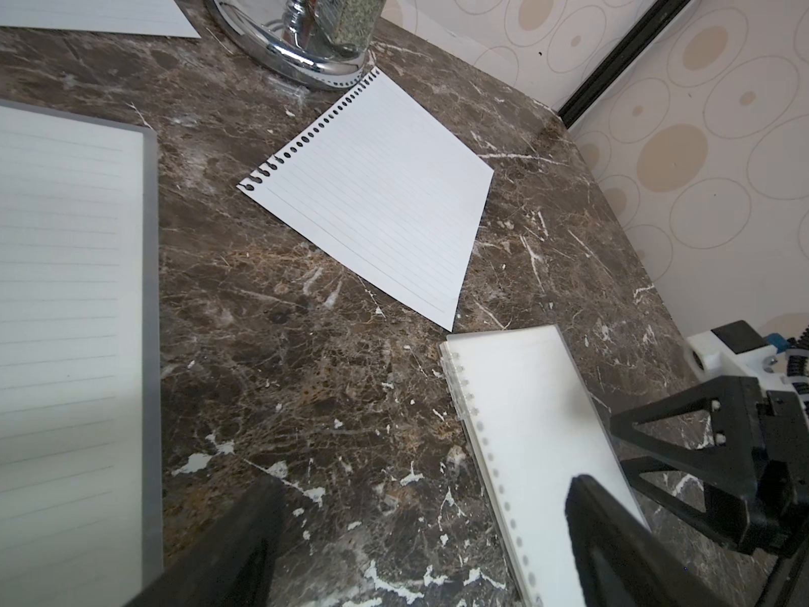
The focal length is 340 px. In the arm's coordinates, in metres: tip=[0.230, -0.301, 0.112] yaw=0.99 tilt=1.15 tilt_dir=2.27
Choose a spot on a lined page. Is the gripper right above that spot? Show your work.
Lined page: pixel (371, 210)
Going straight down, the gripper lands at: (312, 517)
Offset right in the image ~ 0.010 m
Offset up in the image ~ 0.205 m
Image right, in the arm's axes = (cos(yaw), sin(yaw)) = (cos(0.99), sin(0.99)) = (0.549, 0.836)
Image up, in the arm's axes = (-sin(yaw), cos(yaw)) = (-0.836, 0.549)
Move = offset right * image right + offset up * image up = 0.010 * (0.549, 0.836) + 0.205 * (-0.836, 0.549) = (-0.166, 0.121) m
New position = tip + move = (0.230, -0.301) + (-0.166, 0.121) = (0.064, -0.180) m
Distance to move = sqrt((-0.166)**2 + 0.121**2) = 0.205 m
Lined up (within 0.02 m)? 0.205 >= 0.02, so no
